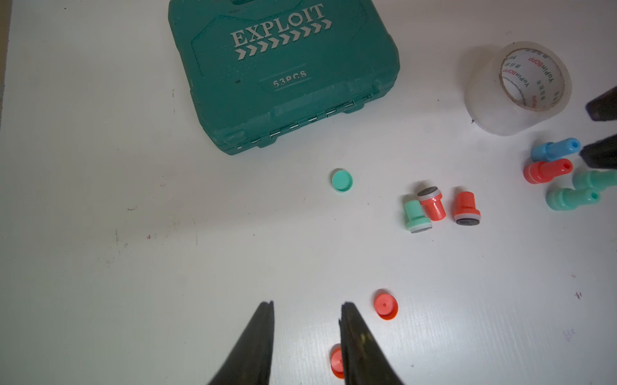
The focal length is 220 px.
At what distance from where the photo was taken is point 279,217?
0.269 meters

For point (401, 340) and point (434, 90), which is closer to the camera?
point (401, 340)

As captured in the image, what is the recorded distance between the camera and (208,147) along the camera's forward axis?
284 millimetres

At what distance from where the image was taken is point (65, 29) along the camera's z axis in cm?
31.3

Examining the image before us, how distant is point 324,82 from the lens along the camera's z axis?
0.242m

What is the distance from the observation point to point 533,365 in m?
0.246

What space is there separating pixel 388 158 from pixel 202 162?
24.4 centimetres

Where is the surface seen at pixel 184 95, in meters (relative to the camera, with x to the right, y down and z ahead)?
(-0.170, -0.125, 0.297)

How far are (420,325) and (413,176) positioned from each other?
169 mm

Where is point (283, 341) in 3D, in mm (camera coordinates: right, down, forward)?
(-27, 159, 245)

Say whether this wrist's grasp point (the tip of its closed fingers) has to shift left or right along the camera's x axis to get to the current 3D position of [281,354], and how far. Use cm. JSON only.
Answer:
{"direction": "left", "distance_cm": 2.9}

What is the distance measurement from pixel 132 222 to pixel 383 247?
1.018 feet

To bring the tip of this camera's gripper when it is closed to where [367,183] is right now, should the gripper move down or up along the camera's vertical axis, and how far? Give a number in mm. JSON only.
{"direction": "up", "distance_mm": 61}

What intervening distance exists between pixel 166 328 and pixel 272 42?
33.4cm

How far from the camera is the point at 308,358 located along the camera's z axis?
24.2cm

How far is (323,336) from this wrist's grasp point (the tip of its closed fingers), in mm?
185

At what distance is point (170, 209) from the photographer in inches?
10.58

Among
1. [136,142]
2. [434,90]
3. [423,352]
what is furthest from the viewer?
[434,90]

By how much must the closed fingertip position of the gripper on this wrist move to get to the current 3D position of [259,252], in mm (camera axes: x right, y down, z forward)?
(-58, 18, 166)

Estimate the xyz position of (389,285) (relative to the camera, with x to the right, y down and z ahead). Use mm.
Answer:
(98, 104, 258)

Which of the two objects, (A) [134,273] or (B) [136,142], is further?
(B) [136,142]

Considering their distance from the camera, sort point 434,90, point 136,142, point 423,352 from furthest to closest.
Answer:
1. point 434,90
2. point 136,142
3. point 423,352

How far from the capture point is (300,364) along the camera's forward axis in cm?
24.1

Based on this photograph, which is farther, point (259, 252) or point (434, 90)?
point (434, 90)

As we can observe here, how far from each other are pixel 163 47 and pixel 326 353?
1.437ft

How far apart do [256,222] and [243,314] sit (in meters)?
0.099

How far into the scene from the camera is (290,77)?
244 mm
